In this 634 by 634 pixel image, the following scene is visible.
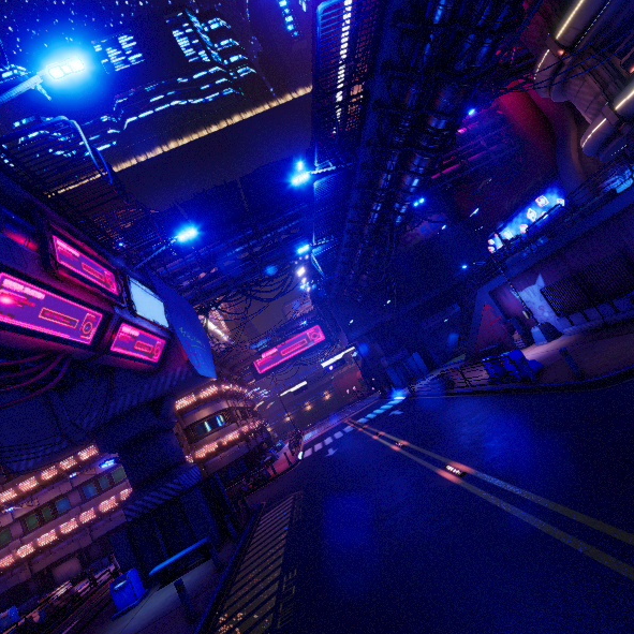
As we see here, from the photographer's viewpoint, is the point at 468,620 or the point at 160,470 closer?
the point at 468,620

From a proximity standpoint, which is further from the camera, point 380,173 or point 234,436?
point 234,436

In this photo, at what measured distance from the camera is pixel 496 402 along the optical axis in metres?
14.0

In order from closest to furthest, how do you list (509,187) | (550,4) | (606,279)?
1. (606,279)
2. (550,4)
3. (509,187)

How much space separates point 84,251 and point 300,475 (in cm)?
1749

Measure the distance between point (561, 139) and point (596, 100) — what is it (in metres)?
12.2

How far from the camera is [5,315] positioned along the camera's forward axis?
8.15 meters

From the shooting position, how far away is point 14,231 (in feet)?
29.9

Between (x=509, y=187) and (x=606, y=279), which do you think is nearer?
(x=606, y=279)

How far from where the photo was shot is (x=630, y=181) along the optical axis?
88.0 ft

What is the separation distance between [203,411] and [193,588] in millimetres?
21012

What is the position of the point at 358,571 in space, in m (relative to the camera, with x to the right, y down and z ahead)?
(0.94, 5.66, 7.49)

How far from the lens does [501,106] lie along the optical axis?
102ft

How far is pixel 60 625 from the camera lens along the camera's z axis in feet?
58.6

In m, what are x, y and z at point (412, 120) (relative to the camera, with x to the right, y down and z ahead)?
(3.82, -7.78, 13.72)

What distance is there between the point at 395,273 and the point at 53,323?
116ft

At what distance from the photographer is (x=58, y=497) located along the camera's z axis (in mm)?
29644

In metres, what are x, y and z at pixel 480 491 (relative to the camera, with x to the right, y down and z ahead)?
(3.86, 4.14, 7.92)

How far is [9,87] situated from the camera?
26.3 ft

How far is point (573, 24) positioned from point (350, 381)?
68928 mm

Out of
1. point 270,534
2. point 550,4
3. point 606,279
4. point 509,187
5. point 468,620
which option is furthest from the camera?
point 509,187

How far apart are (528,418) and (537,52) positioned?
2135cm

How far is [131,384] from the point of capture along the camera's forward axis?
1630 centimetres
